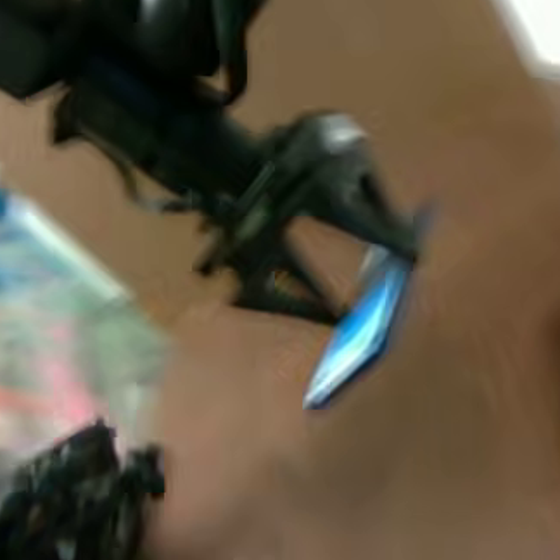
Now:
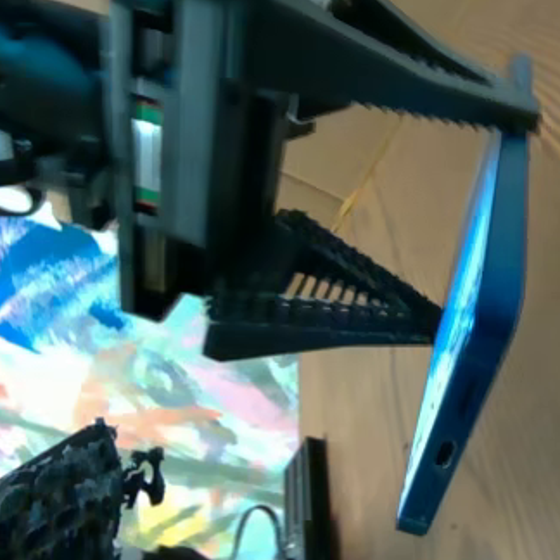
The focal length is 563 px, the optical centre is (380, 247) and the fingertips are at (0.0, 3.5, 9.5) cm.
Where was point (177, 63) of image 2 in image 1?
[288, 197]
